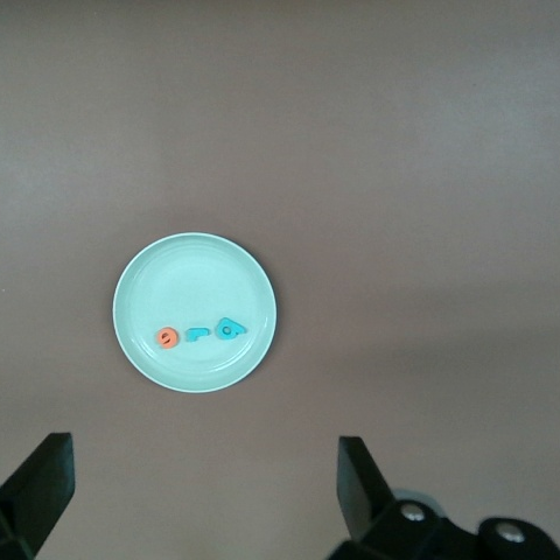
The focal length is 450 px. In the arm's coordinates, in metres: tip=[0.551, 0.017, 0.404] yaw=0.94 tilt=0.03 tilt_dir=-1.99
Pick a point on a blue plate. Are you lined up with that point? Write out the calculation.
Blue plate: pixel (194, 302)
Going straight down, the gripper lands at: (237, 290)
Offset right in the image ≈ -0.055 m
Offset up in the image ≈ -0.015 m
Image right, in the arm's axes = (cos(yaw), sin(yaw)) = (cos(0.94), sin(0.94)) = (0.590, 0.808)
Image up, in the arm's axes = (-sin(yaw), cos(yaw)) = (-0.808, 0.590)
Move = offset right × image right + offset up × image up = -0.055 × (0.590, 0.808) + (-0.015) × (-0.808, 0.590) = (-0.020, -0.053) m
New position = tip + move = (0.551, 0.017) + (-0.020, -0.053) = (0.531, -0.036) m
Length of the move = √((-0.020)² + (-0.053)²) = 0.057 m
Lined up (within 0.02 m)? 0.057 ≥ 0.02, so no
